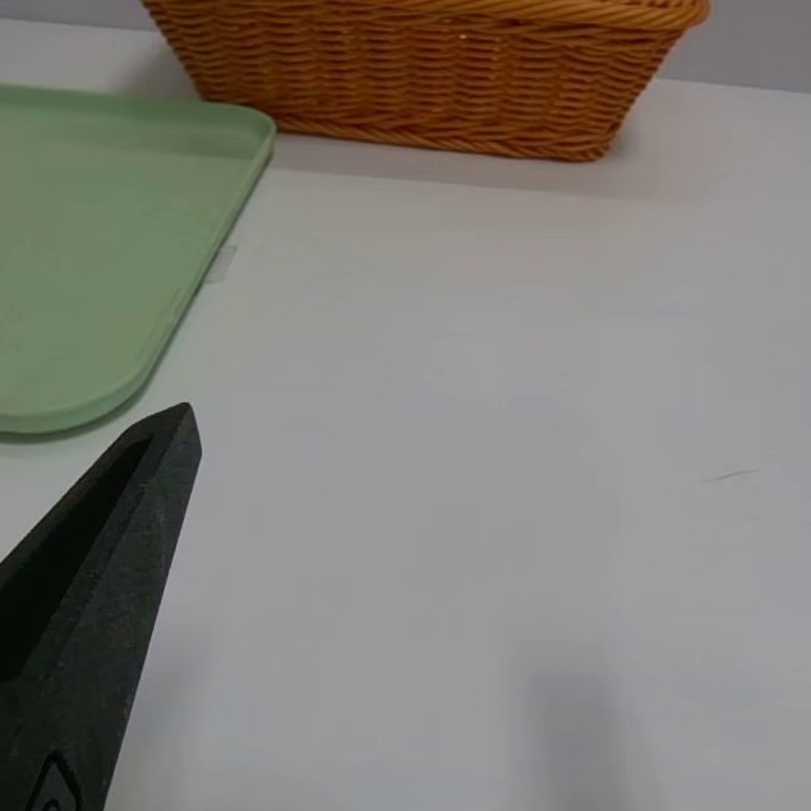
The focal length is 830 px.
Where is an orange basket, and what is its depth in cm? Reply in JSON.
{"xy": [511, 78], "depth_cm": 41.4}
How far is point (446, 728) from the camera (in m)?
0.20
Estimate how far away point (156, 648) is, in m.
0.21
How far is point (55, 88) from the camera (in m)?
0.49
